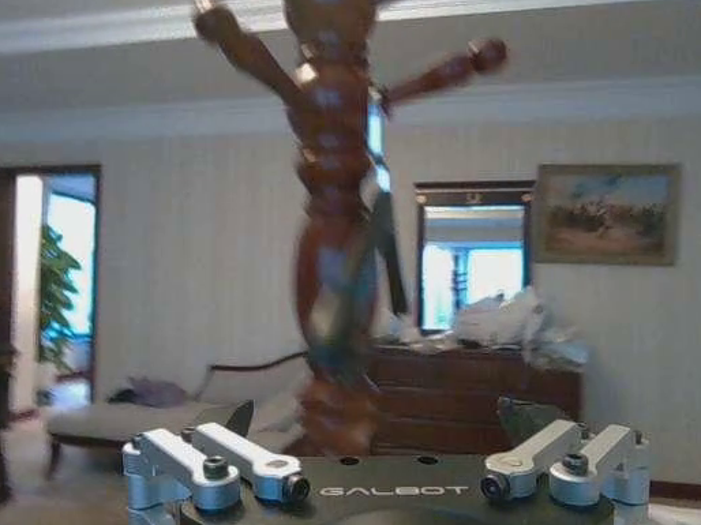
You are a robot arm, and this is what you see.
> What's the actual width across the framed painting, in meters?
0.8 m.
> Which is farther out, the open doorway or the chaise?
The open doorway.
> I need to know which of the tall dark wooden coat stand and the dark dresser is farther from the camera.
The dark dresser.
